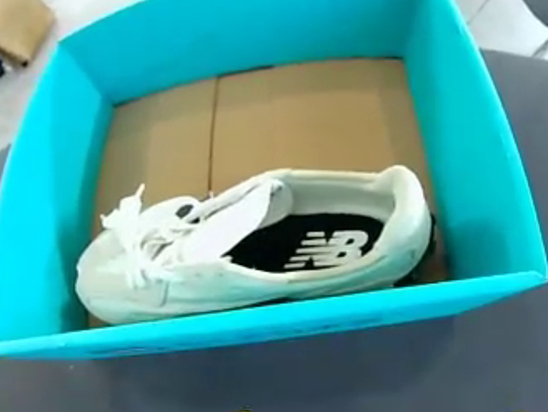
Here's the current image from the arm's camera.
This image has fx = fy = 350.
The 3D distance between the point at column 427, row 377 and the point at column 315, row 307 comes to 0.169 m.
Between the point at column 427, row 377 and the point at column 215, row 281, the one that lies farther from the camera is the point at column 427, row 377.
Checking the point at column 185, row 60 against the point at column 320, row 276, the farther from the camera turns out to be the point at column 185, row 60.
Looking through the camera, the point at column 215, row 224 is about 0.205 m away.
